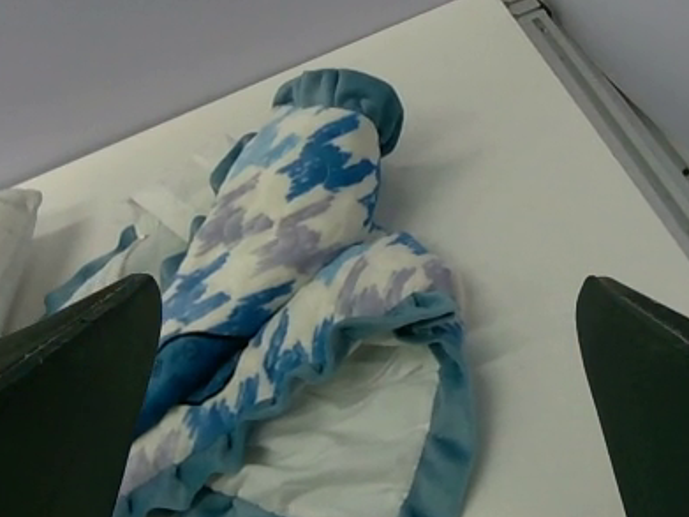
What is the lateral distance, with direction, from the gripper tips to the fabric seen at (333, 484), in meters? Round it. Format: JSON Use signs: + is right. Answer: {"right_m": -0.02}
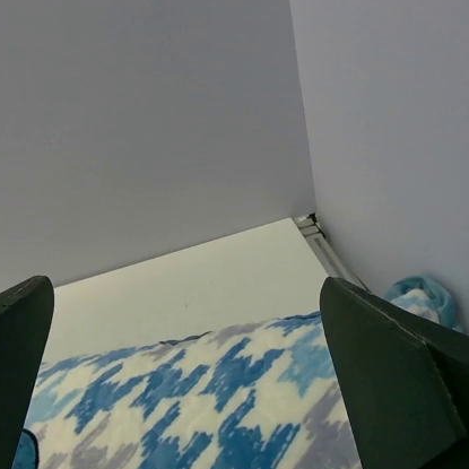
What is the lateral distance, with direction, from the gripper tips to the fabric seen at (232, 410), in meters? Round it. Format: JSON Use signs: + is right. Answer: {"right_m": 0.05}
